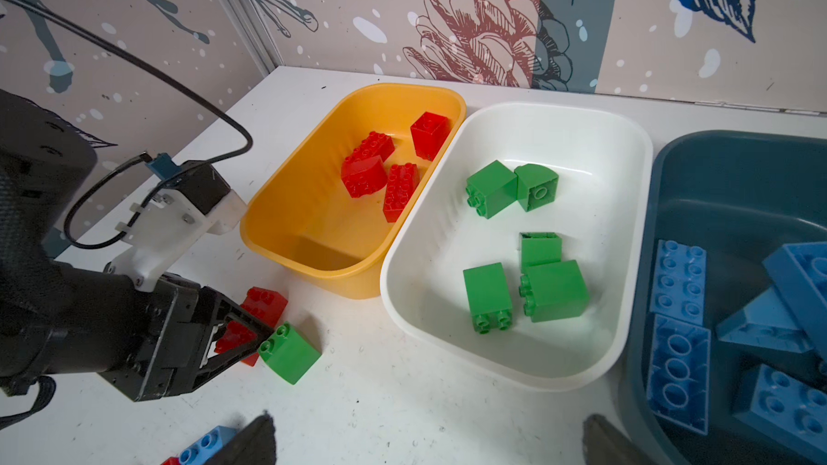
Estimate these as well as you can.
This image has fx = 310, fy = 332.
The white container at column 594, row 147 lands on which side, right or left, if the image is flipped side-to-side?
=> left
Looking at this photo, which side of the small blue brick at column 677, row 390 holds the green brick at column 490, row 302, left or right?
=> left
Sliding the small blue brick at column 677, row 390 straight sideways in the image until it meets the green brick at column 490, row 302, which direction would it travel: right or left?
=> left
